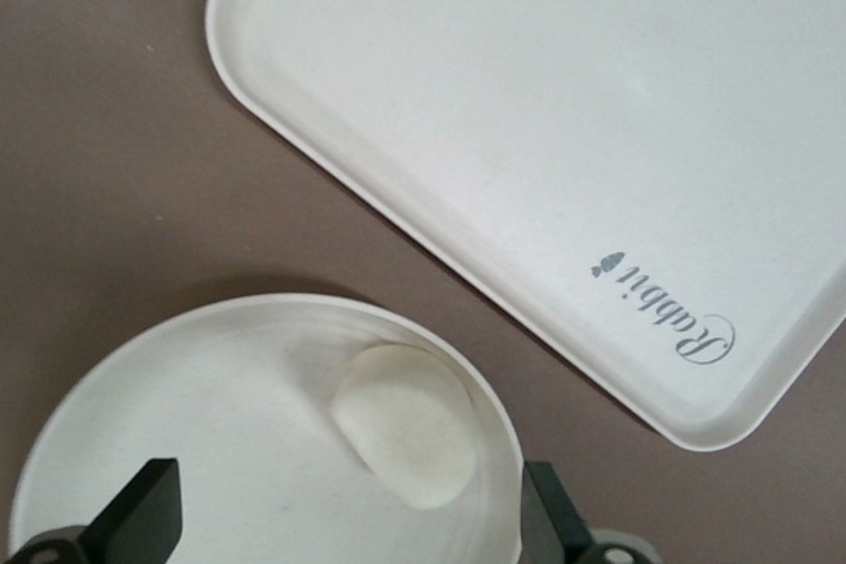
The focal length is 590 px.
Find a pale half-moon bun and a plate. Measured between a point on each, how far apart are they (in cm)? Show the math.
Pale half-moon bun: pixel (407, 423), depth ~ 21.7 cm
Plate: pixel (201, 420), depth ~ 23.5 cm
Offset in the image plane ~ 8.2 cm
Depth offset = 23.5 - 21.7 = 1.8 cm
Total distance = sqrt(offset in the image plane**2 + depth offset**2) = sqrt(8.2**2 + 1.8**2) = 8.4 cm
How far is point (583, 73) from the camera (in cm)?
24.1
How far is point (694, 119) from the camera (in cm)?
25.4
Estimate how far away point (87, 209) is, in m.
0.22
